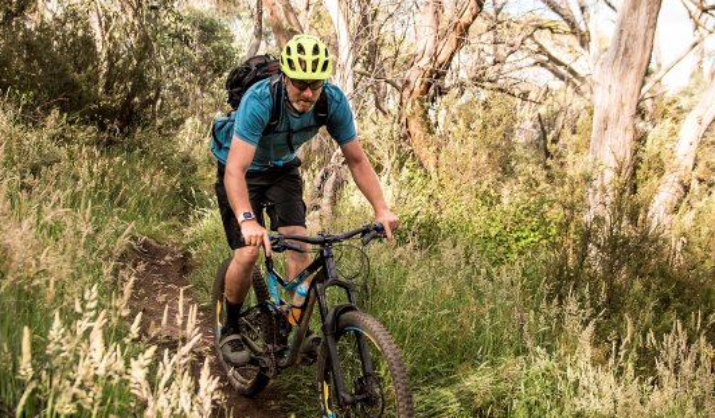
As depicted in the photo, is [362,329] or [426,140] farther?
[426,140]

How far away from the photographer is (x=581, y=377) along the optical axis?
167 inches

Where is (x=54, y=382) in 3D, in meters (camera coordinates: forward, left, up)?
(2.69, 1.15, -0.66)

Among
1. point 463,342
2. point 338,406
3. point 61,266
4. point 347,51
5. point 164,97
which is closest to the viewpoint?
point 61,266

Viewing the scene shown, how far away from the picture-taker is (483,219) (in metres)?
8.14

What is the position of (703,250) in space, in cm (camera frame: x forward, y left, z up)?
(681, -325, -39)

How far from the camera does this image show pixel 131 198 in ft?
28.4

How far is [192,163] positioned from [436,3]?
16.0ft

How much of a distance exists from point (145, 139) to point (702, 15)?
10.2 metres

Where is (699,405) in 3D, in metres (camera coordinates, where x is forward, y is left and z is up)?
(4.29, -2.03, -1.17)

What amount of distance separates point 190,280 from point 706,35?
10.2m

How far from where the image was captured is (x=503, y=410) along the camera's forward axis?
4661mm

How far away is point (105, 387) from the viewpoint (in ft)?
10.3

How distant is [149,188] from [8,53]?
2606 mm

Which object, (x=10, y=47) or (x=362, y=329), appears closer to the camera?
(x=362, y=329)

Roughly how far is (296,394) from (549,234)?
3.16m

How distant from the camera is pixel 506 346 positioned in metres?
5.18

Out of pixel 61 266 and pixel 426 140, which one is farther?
pixel 426 140

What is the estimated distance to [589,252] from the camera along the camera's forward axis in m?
5.98

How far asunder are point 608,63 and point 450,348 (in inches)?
137

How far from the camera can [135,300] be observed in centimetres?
607

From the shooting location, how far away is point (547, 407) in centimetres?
445

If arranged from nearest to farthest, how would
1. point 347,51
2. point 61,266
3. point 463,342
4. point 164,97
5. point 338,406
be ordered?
point 61,266 < point 338,406 < point 463,342 < point 347,51 < point 164,97
